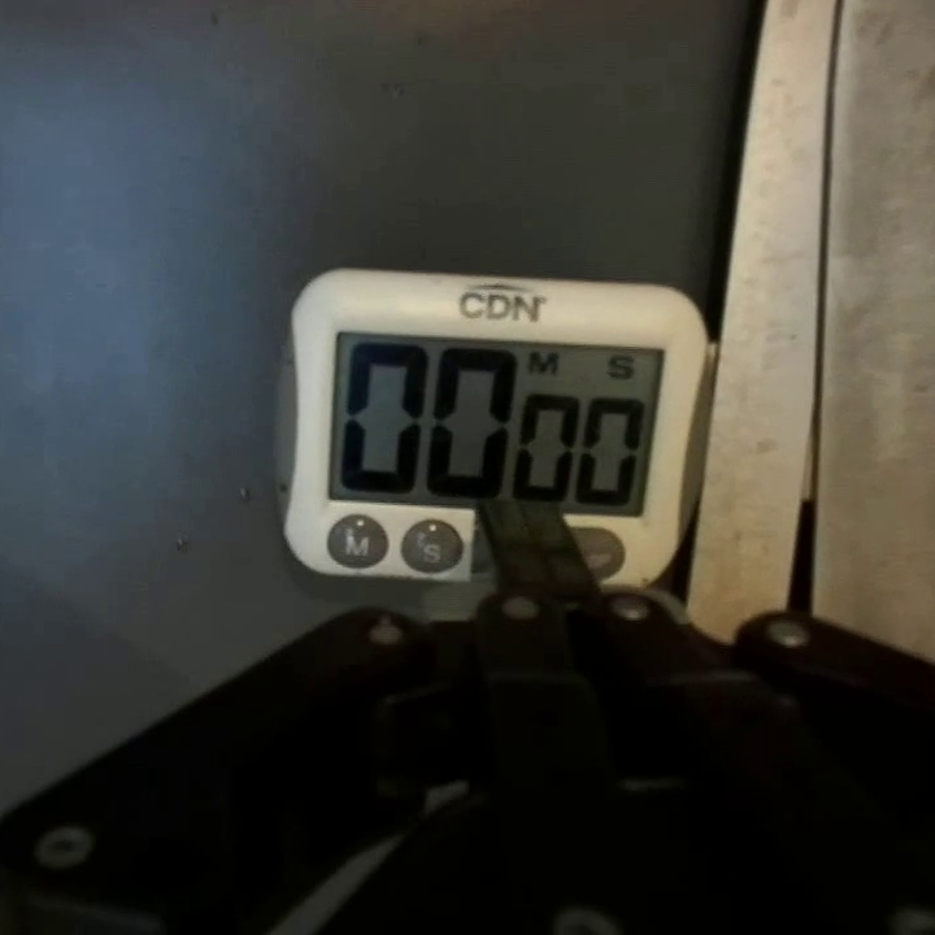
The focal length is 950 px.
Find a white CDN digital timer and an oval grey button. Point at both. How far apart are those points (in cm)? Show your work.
White CDN digital timer: pixel (482, 387), depth ≈ 18.4 cm
Oval grey button: pixel (355, 534), depth ≈ 19.0 cm
Gap in the image plane ≈ 3.8 cm
Depth gap = 19.0 - 18.4 = 0.6 cm
Distance = √(gap in the image plane² + depth gap²) = √(3.8² + 0.6²) = 3.8 cm
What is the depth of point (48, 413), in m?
0.215
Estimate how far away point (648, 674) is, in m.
0.109
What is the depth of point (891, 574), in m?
0.206
